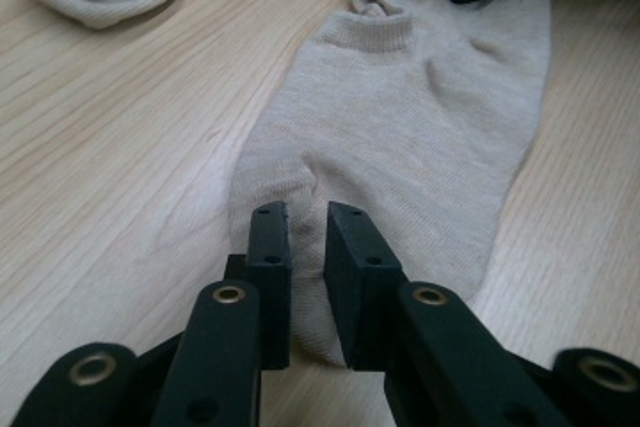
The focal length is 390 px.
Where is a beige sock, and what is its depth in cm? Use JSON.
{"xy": [392, 132], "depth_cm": 13.1}
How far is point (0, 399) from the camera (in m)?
0.098
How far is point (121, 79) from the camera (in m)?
0.142
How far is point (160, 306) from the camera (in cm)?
10.9
